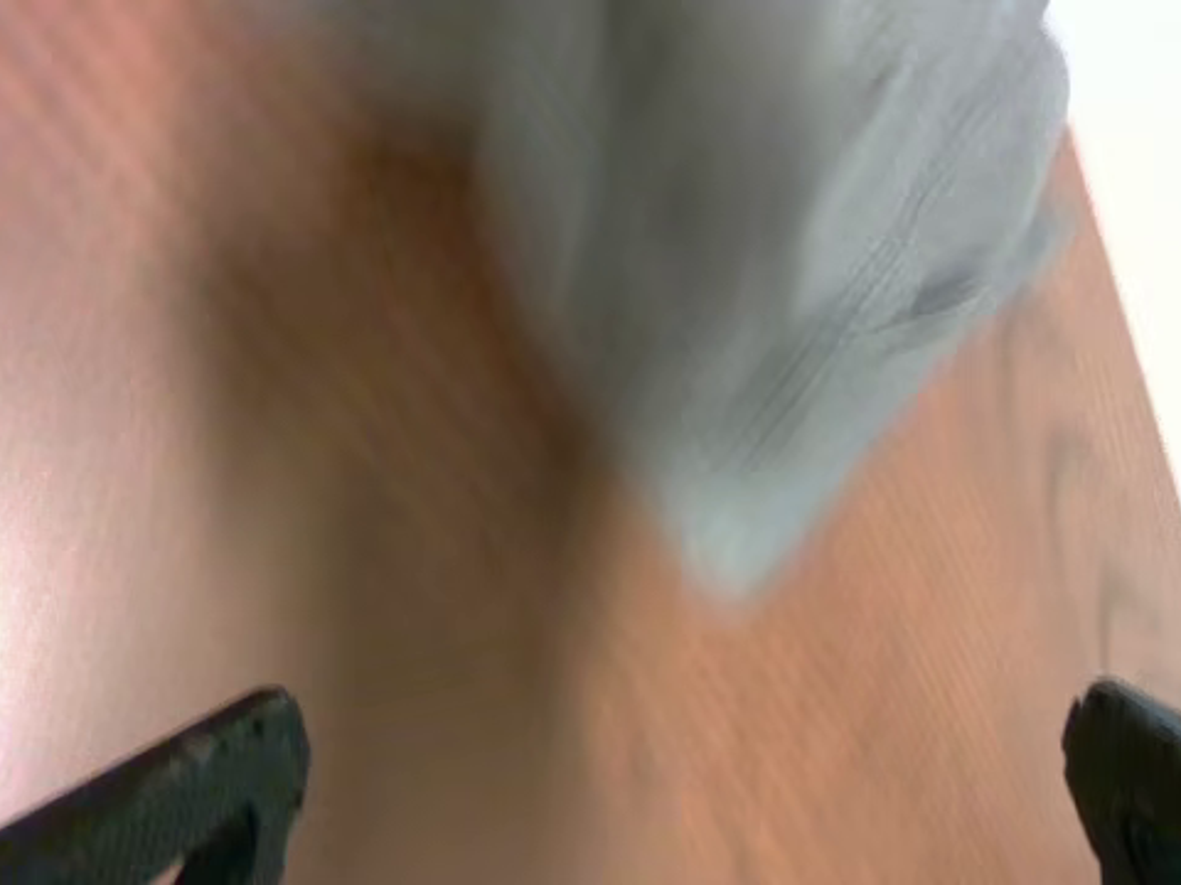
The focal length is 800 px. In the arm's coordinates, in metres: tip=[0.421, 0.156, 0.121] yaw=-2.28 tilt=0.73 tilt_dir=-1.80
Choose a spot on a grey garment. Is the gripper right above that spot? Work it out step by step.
Grey garment: pixel (766, 158)
Spot straight below the gripper: (354, 517)
Gap right in the picture ≈ 0.109 m
Gap up in the picture ≈ 0.096 m
Picture right, in the arm's axes = (cos(yaw), sin(yaw)) = (cos(-2.28), sin(-2.28)) = (-0.651, -0.759)
Picture up, in the arm's axes = (-sin(yaw), cos(yaw)) = (0.759, -0.651)
Move = gap right × picture right + gap up × picture up = 0.109 × (-0.651, -0.759) + 0.096 × (0.759, -0.651) = (0.002, -0.145) m
Goal = tip + move = (0.421, 0.156) + (0.002, -0.145) = (0.423, 0.011) m
Length of the move = √(0.002² + (-0.145)²) = 0.145 m
Lined up (within 0.02 m)? 0.145 ≥ 0.02, so no
